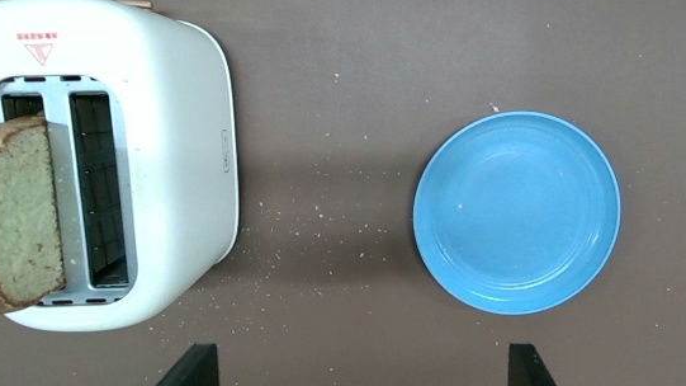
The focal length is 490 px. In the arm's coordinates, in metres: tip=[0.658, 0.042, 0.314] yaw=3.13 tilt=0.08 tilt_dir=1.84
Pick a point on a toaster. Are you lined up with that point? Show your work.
Toaster: at (128, 83)
Where the gripper would land: (377, 177)
Error right in the picture ≈ -0.150 m
Error up in the picture ≈ 0.092 m
Picture right, in the arm's axes = (cos(yaw), sin(yaw)) = (cos(3.13), sin(3.13)) = (-1.000, 0.012)
Picture up, in the arm's axes = (-sin(yaw), cos(yaw)) = (-0.012, -1.000)
Move = error right × picture right + error up × picture up = -0.150 × (-1.000, 0.012) + 0.092 × (-0.012, -1.000) = (0.149, -0.094) m
New position = tip + move = (0.658, 0.042) + (0.149, -0.094) = (0.807, -0.052) m
Distance to move = √(0.149² + (-0.094)²) = 0.176 m
Lined up (within 0.02 m)? 0.176 ≥ 0.02, so no
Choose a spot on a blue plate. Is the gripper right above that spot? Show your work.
Blue plate: at (516, 199)
Where the gripper would land: (377, 177)
Error right in the picture ≈ 0.135 m
Error up in the picture ≈ -0.025 m
Picture right, in the arm's axes = (cos(yaw), sin(yaw)) = (cos(3.13), sin(3.13)) = (-1.000, 0.012)
Picture up, in the arm's axes = (-sin(yaw), cos(yaw)) = (-0.012, -1.000)
Move = error right × picture right + error up × picture up = 0.135 × (-1.000, 0.012) + (-0.025) × (-0.012, -1.000) = (-0.135, 0.027) m
New position = tip + move = (0.658, 0.042) + (-0.135, 0.027) = (0.523, 0.069) m
Distance to move = √((-0.135)² + 0.027²) = 0.138 m
Lined up (within 0.02 m)? 0.138 ≥ 0.02, so no
